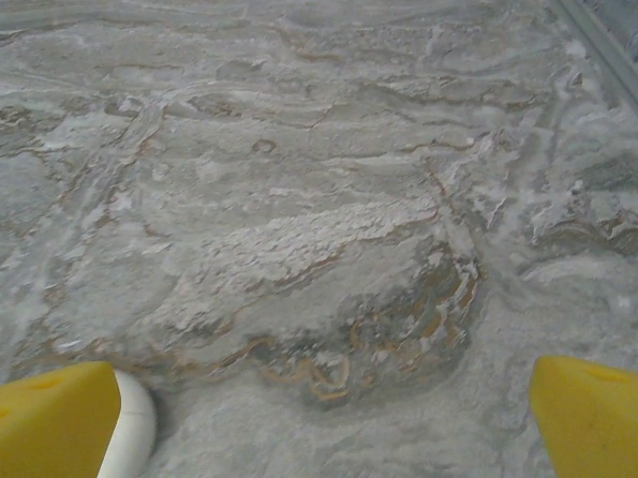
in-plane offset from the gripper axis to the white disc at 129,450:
0.07 metres to the left, then 0.07 metres down.
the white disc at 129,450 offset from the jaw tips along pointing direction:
0.03 metres.
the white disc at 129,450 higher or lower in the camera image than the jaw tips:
Lower.
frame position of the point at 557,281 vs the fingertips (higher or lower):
Higher.
